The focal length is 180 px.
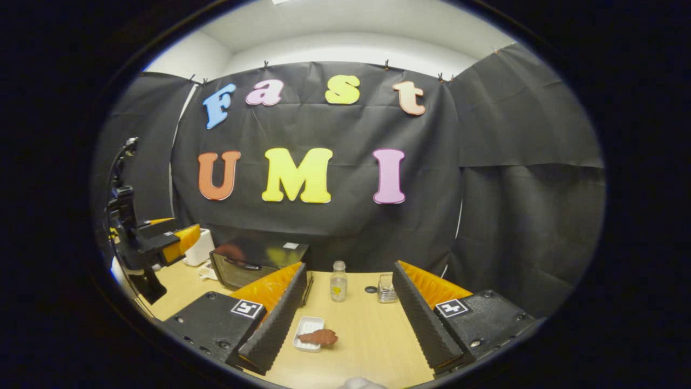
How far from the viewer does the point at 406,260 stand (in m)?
0.808

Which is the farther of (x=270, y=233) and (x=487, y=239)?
(x=270, y=233)

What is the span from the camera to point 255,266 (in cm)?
42.7

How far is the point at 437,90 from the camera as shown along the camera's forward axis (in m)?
0.746

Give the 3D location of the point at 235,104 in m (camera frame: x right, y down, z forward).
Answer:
(-0.628, -0.612, 0.690)

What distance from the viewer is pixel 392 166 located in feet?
2.563

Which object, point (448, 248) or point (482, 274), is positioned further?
point (448, 248)

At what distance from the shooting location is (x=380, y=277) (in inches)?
21.98

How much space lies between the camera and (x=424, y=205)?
792 mm

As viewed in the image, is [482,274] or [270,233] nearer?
[482,274]

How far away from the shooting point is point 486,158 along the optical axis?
0.571 meters

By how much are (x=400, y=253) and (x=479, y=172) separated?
607 mm

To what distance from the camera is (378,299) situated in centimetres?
49.9

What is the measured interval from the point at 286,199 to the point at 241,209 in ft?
0.833

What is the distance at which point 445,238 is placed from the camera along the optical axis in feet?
2.611

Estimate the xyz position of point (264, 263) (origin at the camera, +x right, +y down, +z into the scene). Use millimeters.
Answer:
(-240, 215, 440)

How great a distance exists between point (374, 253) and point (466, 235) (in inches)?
19.13

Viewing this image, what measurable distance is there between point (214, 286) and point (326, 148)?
0.861 m

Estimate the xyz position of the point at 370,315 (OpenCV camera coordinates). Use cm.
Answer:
(7.8, 41.4, 42.6)

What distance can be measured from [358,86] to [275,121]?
1.619 ft

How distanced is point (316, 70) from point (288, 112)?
37.6cm
